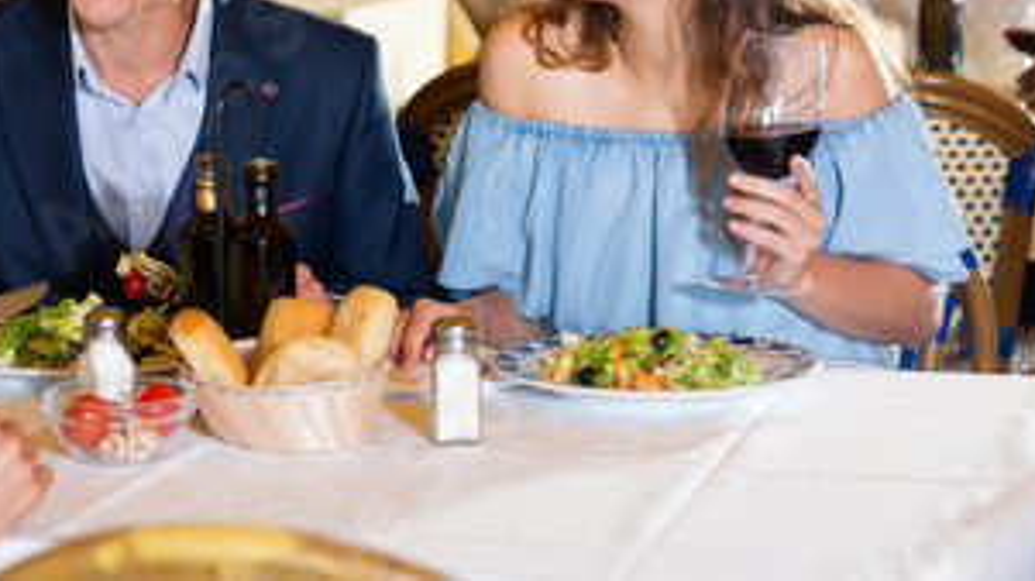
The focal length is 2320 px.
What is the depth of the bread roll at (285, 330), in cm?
201.4
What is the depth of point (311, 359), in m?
1.903
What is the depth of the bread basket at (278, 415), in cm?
186.4
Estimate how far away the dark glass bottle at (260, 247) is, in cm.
216.2
